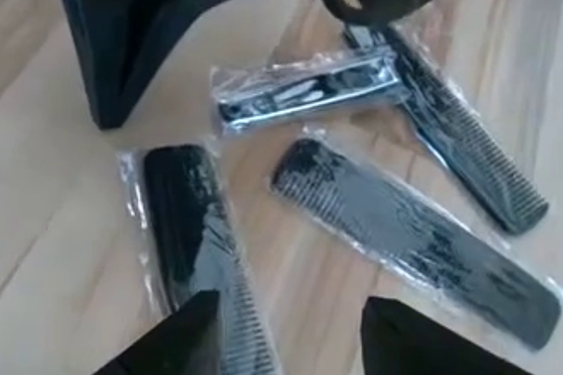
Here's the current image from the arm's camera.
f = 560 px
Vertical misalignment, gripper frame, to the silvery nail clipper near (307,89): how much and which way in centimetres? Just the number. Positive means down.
-2.3

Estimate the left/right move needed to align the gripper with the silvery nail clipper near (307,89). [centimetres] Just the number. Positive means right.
+1.9

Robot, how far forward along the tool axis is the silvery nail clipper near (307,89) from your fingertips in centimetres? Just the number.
15.4

